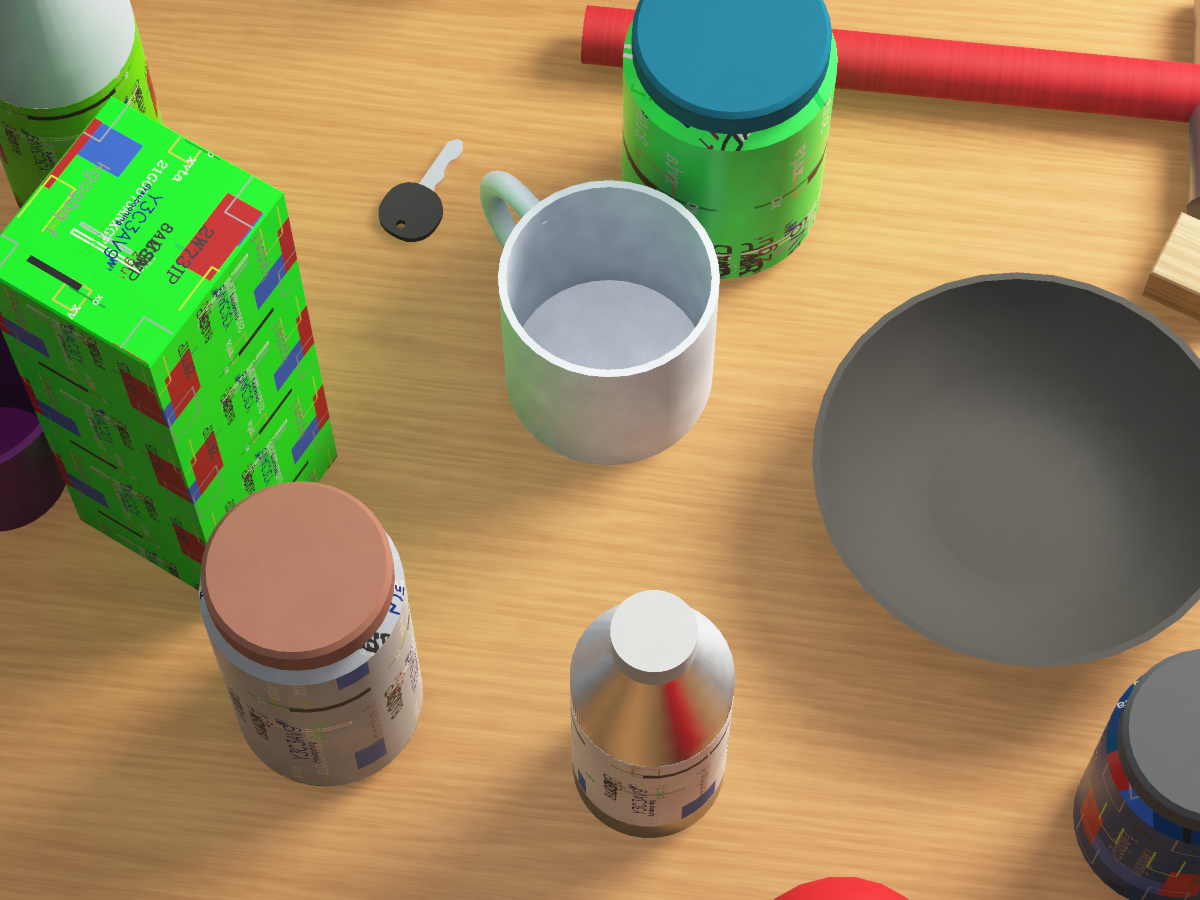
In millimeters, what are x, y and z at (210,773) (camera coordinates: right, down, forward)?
(-150, 125, 1139)

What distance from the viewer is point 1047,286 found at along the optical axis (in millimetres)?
1181

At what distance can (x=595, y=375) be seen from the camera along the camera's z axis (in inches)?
43.99

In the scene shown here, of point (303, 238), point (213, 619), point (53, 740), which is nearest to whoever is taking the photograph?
point (213, 619)

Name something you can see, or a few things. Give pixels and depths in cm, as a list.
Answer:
- jar (312, 632): 101.3 cm
- bottle (650, 715): 102.5 cm

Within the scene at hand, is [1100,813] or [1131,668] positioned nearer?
[1100,813]

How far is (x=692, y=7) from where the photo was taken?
3.701 feet

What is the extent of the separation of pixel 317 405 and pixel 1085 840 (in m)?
0.34

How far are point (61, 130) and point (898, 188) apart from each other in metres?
0.35

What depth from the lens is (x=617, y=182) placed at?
1.15 metres

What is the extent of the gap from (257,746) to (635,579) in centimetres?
16.5

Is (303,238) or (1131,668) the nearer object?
(1131,668)

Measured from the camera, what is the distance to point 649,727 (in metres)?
1.03

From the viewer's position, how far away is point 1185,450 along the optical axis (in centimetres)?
117.1

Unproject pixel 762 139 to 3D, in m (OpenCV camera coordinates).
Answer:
(0.062, -0.118, 1.125)

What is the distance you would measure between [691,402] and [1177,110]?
9.82 inches

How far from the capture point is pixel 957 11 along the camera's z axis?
1.28 meters

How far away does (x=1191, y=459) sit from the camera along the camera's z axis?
3.833ft
